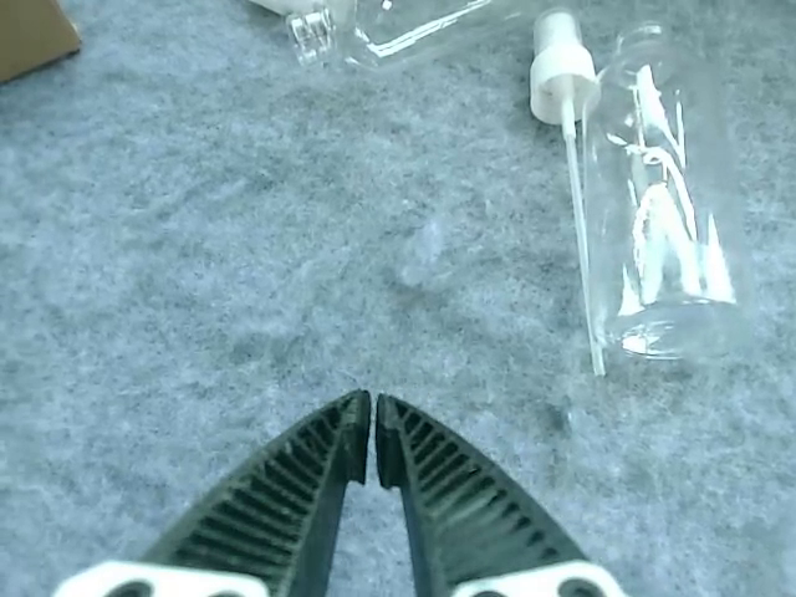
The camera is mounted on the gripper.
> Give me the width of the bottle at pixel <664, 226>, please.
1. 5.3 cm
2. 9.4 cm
1. 5.3 cm
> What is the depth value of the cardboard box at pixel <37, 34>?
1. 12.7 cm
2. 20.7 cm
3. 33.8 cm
2. 20.7 cm
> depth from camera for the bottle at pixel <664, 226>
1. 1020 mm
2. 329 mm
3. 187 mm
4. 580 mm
3. 187 mm
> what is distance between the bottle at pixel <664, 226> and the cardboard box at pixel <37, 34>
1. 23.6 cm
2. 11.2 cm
1. 23.6 cm
